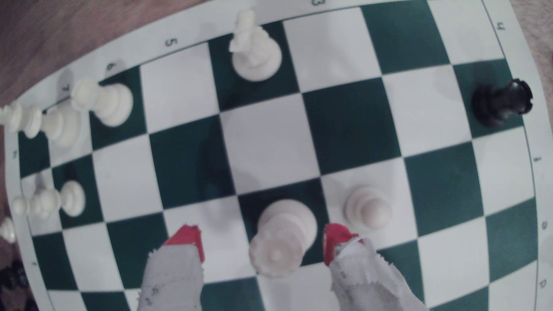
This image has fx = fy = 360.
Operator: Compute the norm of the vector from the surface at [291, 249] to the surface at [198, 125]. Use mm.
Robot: 82 millimetres
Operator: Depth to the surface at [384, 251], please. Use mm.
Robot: 150 millimetres
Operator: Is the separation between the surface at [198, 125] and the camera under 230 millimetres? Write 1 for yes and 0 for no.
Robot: 1
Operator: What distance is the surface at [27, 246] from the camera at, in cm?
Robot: 16.4 centimetres
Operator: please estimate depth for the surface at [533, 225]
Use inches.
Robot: 5.7 inches
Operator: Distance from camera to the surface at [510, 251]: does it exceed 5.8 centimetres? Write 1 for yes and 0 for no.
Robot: 1
